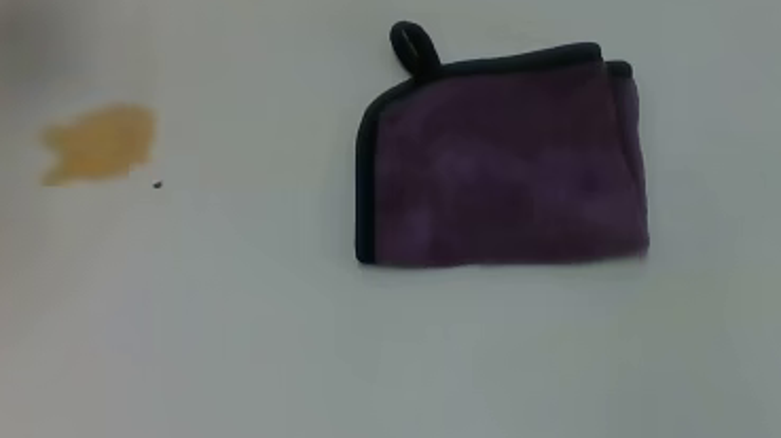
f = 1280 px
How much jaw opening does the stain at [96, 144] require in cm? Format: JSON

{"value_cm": 4.8}

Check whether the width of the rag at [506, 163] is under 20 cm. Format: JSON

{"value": true}

